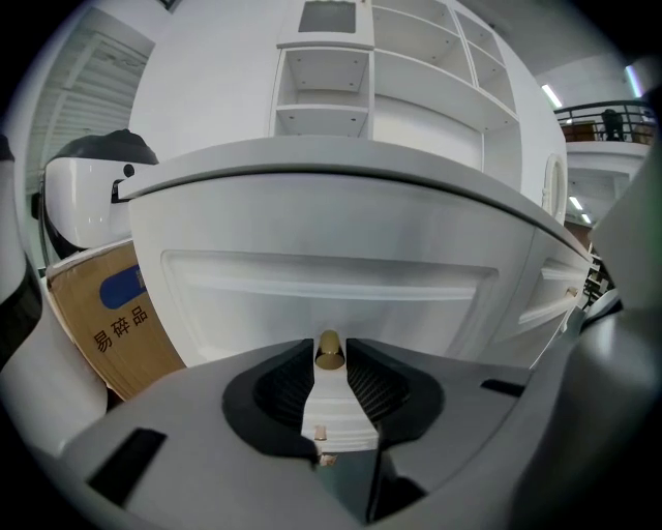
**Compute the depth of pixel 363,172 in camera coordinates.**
About 81 millimeters.

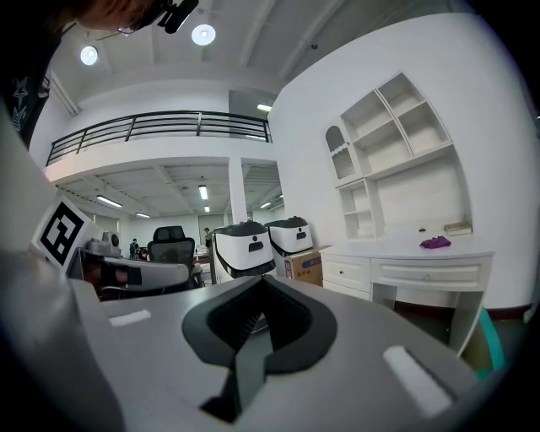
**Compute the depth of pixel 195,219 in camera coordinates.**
About 5434 millimeters.

